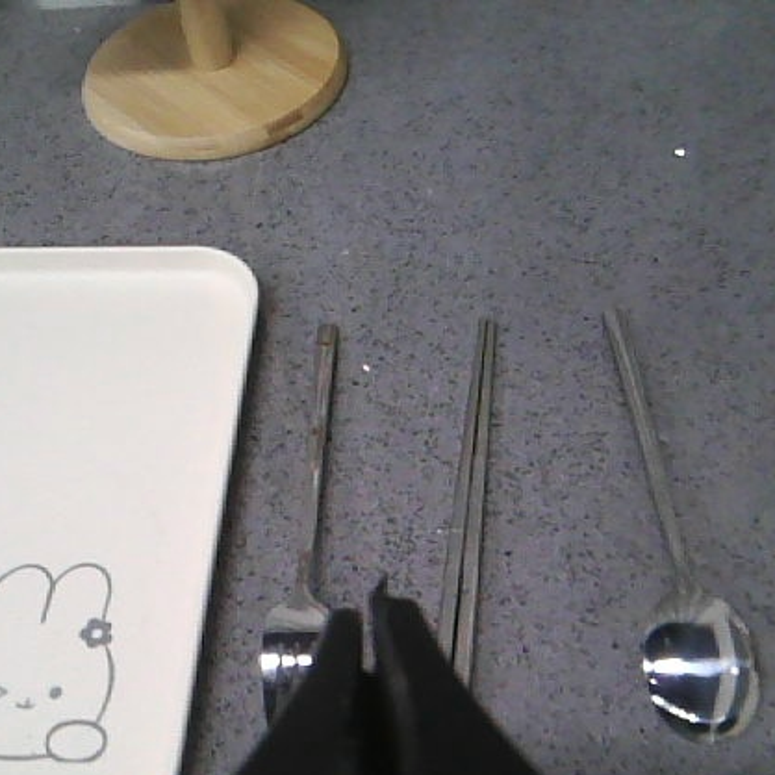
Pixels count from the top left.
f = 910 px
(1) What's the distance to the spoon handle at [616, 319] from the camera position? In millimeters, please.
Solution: Approximately 392 mm.
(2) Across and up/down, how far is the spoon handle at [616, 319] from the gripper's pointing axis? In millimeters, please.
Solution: Right: 106 mm, down: 25 mm.
